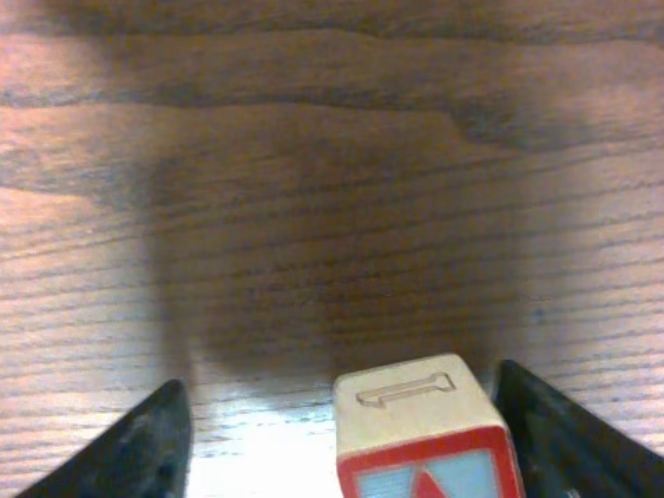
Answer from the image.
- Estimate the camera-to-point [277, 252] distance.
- Close to 10.0 centimeters.
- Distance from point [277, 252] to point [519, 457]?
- Roughly 6.3 centimeters in a straight line.
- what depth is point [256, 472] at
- About 10.8 centimeters from the camera.
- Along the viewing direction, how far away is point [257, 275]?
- About 10.1 centimeters from the camera.
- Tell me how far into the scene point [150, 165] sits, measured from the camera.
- 9.7 centimeters from the camera.
